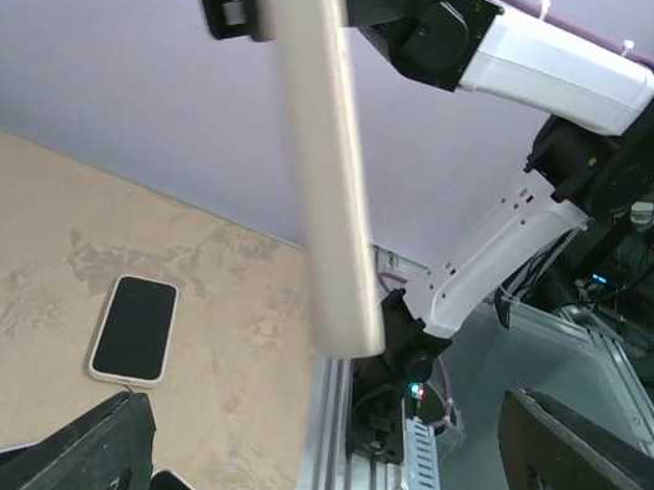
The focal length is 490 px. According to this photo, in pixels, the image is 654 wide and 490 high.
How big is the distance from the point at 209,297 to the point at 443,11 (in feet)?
1.563

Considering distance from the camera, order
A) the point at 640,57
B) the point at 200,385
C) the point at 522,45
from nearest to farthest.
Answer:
the point at 522,45, the point at 640,57, the point at 200,385

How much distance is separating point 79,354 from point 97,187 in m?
0.306

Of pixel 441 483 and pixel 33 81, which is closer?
pixel 441 483

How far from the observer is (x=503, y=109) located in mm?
740

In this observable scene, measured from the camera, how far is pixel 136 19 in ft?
2.292

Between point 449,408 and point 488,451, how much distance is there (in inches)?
2.80

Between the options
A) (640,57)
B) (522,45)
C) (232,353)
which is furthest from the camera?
(232,353)

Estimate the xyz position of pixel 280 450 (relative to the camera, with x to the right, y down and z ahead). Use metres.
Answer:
(-0.050, 0.219, 0.517)

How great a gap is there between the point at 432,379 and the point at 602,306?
8.305 feet

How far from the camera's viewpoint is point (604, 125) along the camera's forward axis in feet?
1.283

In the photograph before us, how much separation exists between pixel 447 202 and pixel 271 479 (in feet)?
1.766

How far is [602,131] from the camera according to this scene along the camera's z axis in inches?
15.73

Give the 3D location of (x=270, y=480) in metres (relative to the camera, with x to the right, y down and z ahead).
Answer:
(-0.057, 0.237, 0.487)

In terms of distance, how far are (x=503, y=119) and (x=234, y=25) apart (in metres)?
0.635

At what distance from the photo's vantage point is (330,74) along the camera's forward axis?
8.3cm

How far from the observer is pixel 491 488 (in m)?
0.591

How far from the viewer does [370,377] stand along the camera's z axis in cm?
59.5

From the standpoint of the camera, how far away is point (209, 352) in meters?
0.576

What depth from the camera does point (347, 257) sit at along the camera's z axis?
93mm

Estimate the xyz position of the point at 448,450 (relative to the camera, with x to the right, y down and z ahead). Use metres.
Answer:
(0.152, 0.257, 0.608)

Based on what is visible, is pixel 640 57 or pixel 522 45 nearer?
pixel 522 45

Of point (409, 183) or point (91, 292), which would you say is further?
point (409, 183)
